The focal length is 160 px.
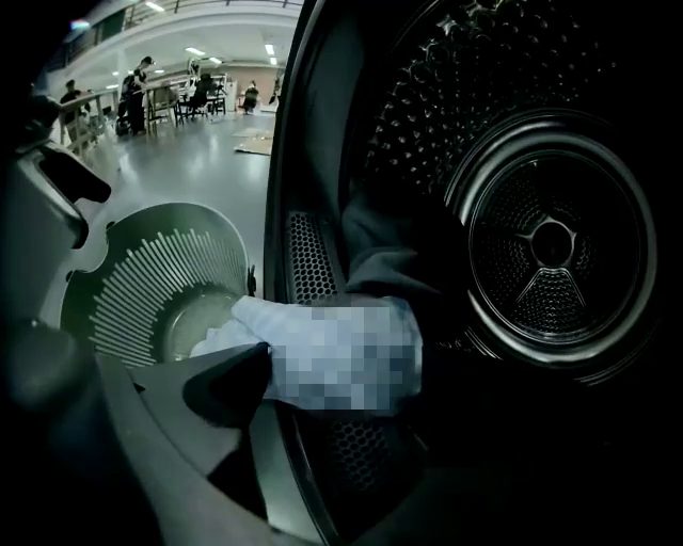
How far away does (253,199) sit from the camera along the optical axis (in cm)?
71.4

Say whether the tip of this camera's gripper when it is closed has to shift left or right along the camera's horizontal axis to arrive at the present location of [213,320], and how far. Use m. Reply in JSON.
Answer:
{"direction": "left", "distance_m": 0.343}

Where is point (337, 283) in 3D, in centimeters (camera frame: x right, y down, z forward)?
(-0.4, 1.3, 15.7)

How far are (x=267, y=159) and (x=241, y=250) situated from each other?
4.192ft

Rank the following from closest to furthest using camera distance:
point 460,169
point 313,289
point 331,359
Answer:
point 331,359, point 313,289, point 460,169

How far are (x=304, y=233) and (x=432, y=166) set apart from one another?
352 mm

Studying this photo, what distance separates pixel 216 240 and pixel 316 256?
24.0 centimetres

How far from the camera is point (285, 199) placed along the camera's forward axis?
175 millimetres

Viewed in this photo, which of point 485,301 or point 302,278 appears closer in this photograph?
point 302,278

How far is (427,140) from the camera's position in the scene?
26.1 centimetres

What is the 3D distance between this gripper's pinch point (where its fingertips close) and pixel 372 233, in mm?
137

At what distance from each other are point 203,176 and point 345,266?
46.07 inches

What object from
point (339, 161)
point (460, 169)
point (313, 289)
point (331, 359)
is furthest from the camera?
point (460, 169)

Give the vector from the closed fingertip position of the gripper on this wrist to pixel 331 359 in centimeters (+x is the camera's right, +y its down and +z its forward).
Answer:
(0.1, -0.4, -2.5)

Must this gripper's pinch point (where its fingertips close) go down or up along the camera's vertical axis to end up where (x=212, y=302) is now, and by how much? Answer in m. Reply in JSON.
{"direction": "down", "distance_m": 0.039}

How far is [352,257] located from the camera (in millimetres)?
186

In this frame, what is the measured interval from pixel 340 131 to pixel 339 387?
0.243 metres

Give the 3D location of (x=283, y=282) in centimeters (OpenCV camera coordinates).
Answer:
(-6.4, 1.3, 17.2)

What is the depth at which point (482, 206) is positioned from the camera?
32.8cm

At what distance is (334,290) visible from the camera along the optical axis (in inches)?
6.03

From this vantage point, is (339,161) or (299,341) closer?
(299,341)

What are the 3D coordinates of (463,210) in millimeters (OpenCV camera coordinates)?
(325, -158, 354)

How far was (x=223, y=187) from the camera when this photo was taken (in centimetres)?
71.3

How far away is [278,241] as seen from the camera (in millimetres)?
179

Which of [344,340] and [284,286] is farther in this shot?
[284,286]

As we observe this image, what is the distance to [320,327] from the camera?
0.298 feet

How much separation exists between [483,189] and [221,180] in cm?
119.9
